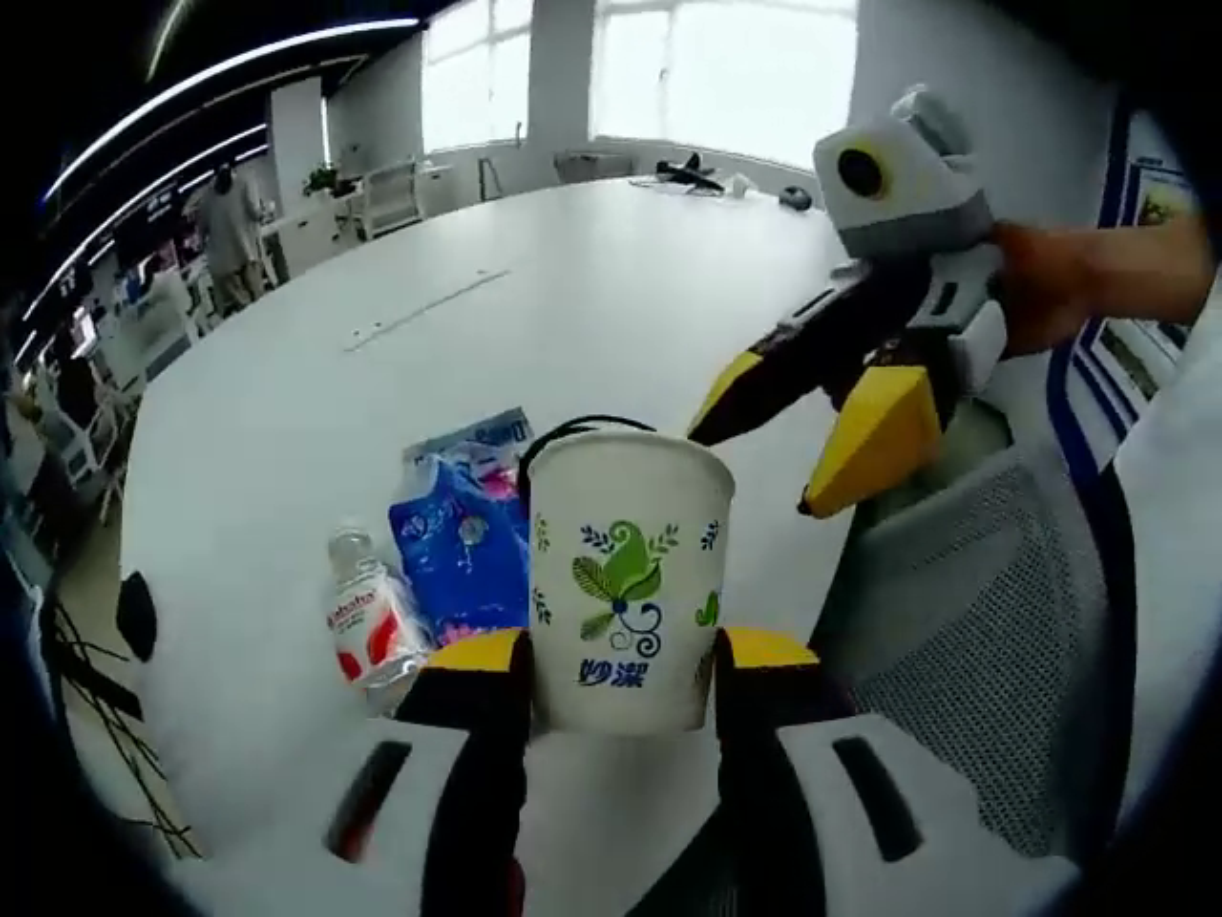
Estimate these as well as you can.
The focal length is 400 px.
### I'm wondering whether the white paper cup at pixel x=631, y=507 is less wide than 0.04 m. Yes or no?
No

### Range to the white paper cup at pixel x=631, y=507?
About 0.102 m

